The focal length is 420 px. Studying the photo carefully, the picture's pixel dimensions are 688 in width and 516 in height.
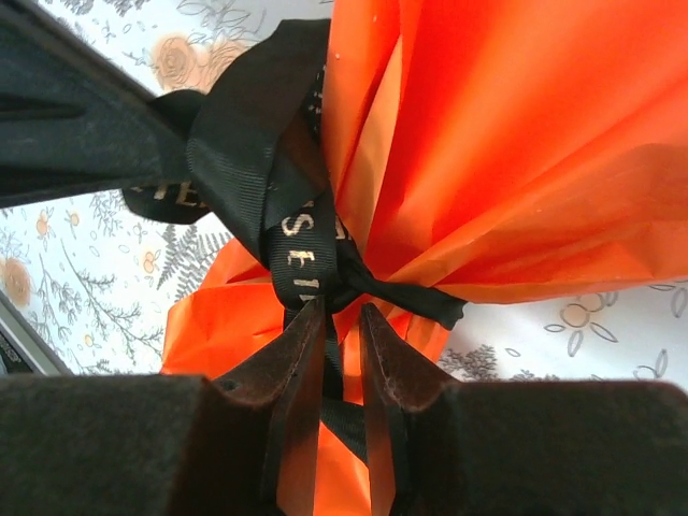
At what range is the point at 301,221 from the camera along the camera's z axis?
0.130 metres

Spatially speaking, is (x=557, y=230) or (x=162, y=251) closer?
(x=557, y=230)

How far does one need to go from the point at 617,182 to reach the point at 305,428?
0.121 meters

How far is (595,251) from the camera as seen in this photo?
0.456 ft

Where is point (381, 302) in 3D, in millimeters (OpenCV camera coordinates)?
(13, 17, 156)

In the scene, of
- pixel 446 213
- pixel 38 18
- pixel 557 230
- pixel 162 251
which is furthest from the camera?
pixel 162 251

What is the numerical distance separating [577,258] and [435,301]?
0.161 feet

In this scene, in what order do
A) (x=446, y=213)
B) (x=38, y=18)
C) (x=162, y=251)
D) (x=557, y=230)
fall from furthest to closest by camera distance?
(x=162, y=251), (x=446, y=213), (x=557, y=230), (x=38, y=18)

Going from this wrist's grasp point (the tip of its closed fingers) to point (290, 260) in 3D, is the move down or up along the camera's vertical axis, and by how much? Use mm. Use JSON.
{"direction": "up", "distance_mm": 18}

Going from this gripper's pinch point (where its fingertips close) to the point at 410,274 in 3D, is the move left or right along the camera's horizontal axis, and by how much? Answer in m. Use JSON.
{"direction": "right", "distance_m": 0.024}

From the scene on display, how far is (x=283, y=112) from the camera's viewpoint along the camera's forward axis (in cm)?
12.8

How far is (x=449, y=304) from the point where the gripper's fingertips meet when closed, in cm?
4.0

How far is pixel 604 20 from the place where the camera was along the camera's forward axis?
0.137 metres

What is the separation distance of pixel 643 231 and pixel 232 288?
5.93 inches

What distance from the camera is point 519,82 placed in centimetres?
14.8

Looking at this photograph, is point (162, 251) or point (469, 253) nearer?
point (469, 253)

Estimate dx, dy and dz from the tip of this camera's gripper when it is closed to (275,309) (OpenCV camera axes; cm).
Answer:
(-2.8, 0.3, 2.8)

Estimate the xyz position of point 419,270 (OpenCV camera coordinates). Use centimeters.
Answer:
(2.5, 0.5, 14.6)

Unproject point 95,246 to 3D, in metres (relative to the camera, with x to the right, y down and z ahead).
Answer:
(-0.174, -0.007, 0.291)

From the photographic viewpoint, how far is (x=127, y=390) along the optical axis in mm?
34

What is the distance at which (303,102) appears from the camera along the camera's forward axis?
0.441 ft

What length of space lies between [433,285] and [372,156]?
5.0 cm

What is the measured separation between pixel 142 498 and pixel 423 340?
14.4 centimetres

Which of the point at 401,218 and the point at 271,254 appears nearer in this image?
the point at 271,254

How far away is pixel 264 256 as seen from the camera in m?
0.136

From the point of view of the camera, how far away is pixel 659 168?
130mm
